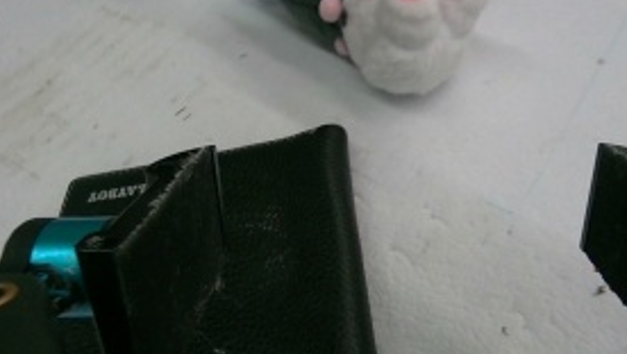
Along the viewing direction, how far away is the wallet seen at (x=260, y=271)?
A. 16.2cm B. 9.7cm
A
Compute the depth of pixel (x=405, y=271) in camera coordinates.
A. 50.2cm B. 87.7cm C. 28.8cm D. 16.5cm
D
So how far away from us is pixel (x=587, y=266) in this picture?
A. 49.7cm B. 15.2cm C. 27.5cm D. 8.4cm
B
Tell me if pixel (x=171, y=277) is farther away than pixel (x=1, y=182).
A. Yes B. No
B
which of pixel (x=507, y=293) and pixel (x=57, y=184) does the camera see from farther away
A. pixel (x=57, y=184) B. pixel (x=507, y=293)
A
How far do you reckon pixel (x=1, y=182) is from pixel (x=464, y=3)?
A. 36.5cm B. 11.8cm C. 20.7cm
C
